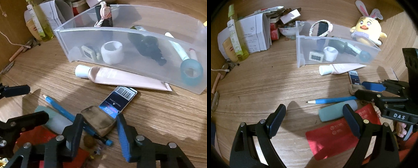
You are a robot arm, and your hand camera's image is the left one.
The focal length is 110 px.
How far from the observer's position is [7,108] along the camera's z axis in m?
0.173

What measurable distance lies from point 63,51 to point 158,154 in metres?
0.278

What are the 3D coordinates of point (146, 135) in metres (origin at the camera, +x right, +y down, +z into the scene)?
(0.050, 0.058, 0.109)

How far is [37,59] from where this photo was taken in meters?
0.269

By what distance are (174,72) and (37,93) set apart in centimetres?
23.0

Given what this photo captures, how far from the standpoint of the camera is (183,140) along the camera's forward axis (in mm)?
92

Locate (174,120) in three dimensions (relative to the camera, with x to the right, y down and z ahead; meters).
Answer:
(0.090, 0.044, 0.111)

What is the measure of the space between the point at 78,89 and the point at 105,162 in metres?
0.114

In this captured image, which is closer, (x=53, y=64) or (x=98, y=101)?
(x=98, y=101)

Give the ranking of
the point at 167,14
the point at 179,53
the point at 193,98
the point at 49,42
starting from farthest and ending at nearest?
the point at 49,42
the point at 167,14
the point at 193,98
the point at 179,53

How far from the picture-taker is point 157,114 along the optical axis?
0.122m

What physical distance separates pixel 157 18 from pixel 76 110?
0.256 meters

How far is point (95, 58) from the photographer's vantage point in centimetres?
18.6

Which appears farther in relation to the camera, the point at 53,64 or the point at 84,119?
the point at 53,64

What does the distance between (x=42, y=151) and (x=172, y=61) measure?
0.523 ft

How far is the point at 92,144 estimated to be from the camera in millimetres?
111

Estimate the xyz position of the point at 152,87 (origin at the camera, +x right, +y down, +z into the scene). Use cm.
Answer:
(6.6, 0.4, 13.8)

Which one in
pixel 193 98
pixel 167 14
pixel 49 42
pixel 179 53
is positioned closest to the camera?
pixel 179 53

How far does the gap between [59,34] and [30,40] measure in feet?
1.085

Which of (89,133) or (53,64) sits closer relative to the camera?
(89,133)

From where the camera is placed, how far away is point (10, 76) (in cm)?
25.9

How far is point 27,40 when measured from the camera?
1.230 ft

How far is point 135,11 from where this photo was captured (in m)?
0.212
